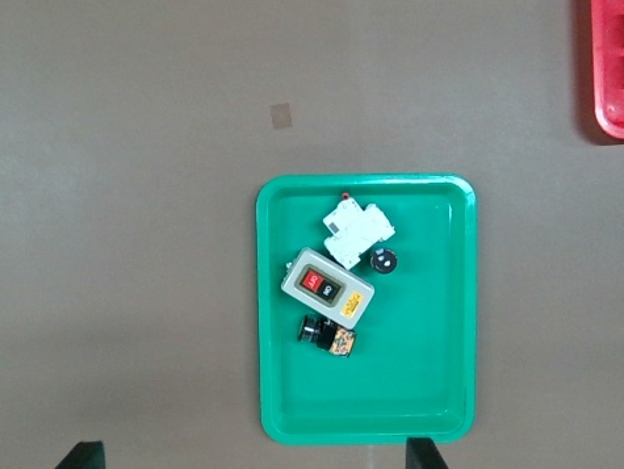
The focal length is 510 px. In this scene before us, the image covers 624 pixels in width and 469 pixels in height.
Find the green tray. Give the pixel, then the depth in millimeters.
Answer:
[432, 369], 644 millimeters

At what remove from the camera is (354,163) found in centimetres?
63.3

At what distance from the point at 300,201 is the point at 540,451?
449 millimetres

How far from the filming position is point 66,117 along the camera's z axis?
615 mm

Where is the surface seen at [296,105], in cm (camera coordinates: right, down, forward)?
(-2.0, -15.6, 62.8)

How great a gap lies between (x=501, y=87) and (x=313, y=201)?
26.9 centimetres

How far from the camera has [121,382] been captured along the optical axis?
0.629 meters

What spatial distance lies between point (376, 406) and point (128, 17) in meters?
0.571

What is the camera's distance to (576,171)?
64.7cm

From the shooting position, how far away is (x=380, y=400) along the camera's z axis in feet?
2.112

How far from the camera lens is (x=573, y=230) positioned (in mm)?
650

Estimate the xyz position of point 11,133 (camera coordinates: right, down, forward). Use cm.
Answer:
(-37.0, -12.4, 61.2)

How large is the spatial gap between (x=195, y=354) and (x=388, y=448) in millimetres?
276

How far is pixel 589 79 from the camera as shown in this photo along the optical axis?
2.111 feet

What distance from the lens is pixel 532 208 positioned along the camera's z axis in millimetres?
646
